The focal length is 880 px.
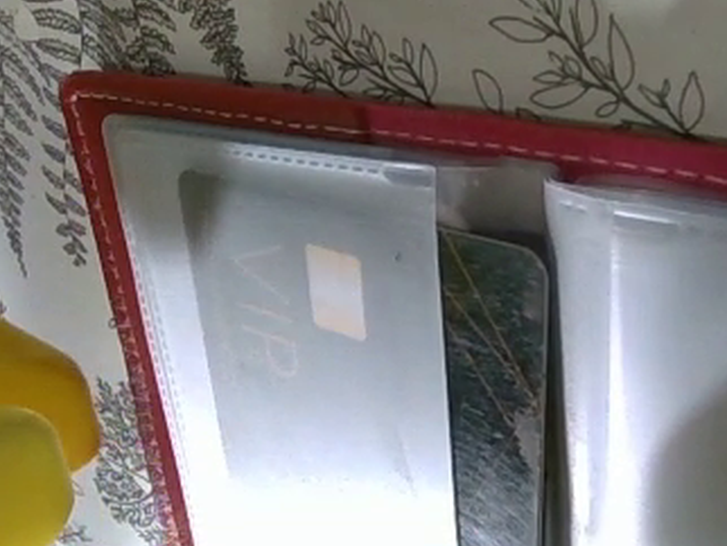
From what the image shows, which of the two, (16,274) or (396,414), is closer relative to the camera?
(396,414)

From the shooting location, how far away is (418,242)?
0.323 ft

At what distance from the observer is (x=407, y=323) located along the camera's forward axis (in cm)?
10.5

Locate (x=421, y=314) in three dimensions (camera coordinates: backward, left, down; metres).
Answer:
(-0.103, -0.007, 0.005)

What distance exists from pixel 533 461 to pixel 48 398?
0.071 metres

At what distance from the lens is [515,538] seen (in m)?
0.106

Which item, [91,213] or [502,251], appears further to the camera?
[91,213]

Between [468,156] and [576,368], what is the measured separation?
0.082 feet

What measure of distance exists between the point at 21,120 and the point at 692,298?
123 mm

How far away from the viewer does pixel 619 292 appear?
83mm

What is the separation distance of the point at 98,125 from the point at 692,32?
3.68 inches

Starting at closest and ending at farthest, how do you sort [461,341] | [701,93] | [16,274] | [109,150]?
[701,93] < [461,341] < [109,150] < [16,274]

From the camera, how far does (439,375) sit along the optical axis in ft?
0.344

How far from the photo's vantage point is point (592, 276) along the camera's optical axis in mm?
84

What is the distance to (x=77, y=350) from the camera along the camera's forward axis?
0.179m

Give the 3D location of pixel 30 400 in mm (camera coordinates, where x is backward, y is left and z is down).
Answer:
(-128, 47, 18)

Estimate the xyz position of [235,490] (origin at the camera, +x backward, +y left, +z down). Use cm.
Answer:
(-15.0, 2.1, 3.7)

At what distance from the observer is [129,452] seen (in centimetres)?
18.1

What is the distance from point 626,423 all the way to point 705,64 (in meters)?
0.036

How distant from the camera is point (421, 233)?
97 mm

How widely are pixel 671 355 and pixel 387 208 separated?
3.5cm

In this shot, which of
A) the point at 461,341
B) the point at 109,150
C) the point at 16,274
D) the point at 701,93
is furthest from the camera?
the point at 16,274

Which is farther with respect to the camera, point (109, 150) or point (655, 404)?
point (109, 150)
